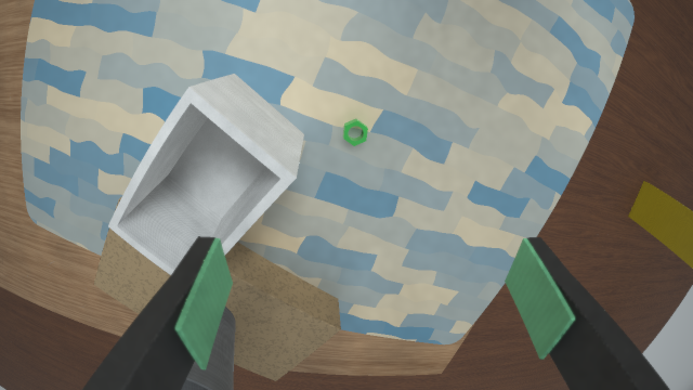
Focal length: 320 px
Which is closer to the camera if you compare the spot at (674, 42) and the bin at (208, 171)?
Answer:
the bin at (208, 171)
Estimate the camera's range to the nut at (360, 138). (in centimeters)
Answer:
22.3 centimetres
How far is the box at (256, 302) from me, looking through this camera (centimeters)?
Answer:
23.7 centimetres
How far away from the viewer does the spot at (573, 233) sit (centimeters)?
Answer:
136.3 centimetres
